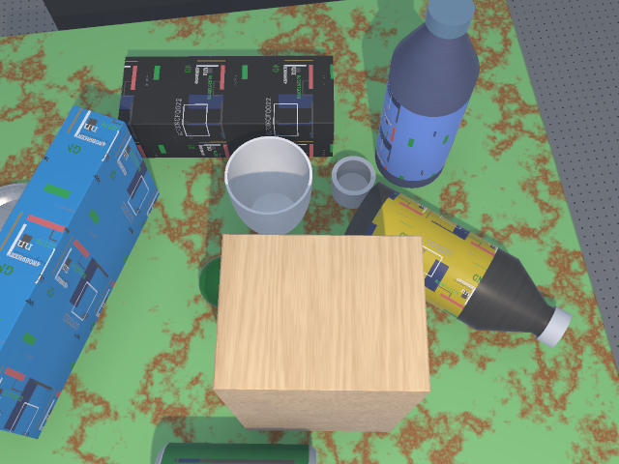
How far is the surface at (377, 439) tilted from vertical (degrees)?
90
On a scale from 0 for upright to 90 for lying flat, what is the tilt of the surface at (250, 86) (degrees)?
90
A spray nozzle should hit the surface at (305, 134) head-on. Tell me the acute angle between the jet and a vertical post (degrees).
90
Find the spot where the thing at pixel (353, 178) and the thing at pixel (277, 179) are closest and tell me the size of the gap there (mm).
24
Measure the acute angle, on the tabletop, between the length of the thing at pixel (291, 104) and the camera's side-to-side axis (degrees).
0
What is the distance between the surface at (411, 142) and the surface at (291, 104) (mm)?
109
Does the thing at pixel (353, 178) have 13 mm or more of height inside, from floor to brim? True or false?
true
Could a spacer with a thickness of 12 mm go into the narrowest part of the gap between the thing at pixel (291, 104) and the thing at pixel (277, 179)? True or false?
true
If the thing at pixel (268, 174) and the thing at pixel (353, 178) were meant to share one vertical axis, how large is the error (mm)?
74
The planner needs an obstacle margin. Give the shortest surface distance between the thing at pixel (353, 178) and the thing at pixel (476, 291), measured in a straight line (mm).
7
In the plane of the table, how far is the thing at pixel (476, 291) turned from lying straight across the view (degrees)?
32
